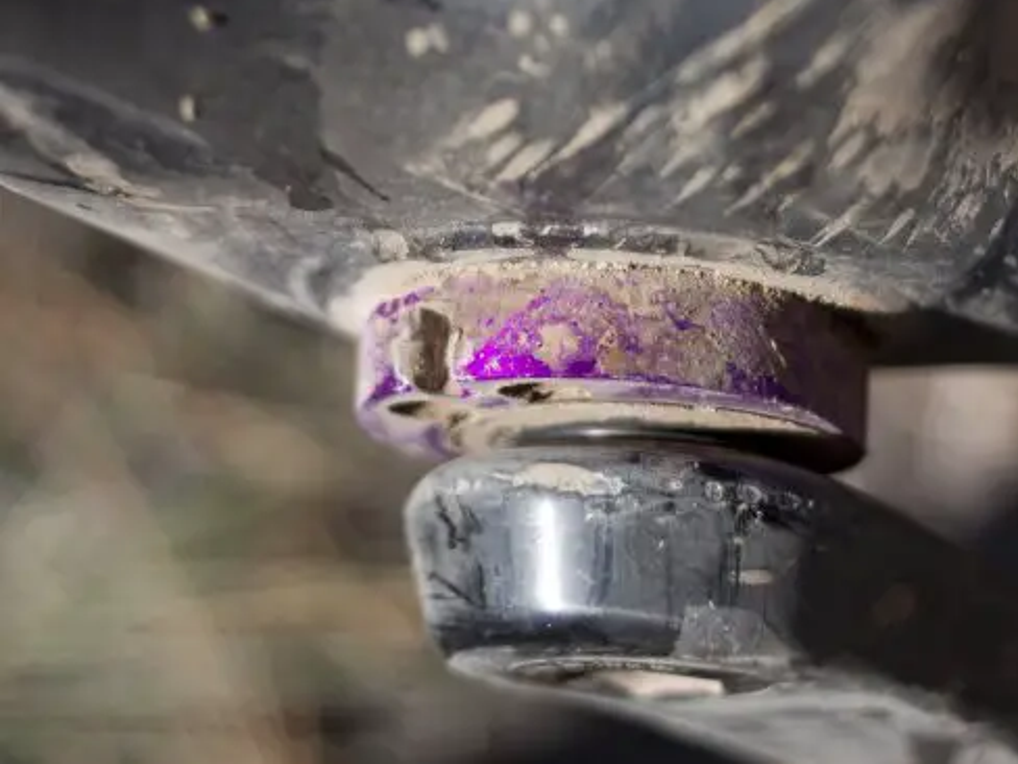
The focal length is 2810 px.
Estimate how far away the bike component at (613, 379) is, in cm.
21.6
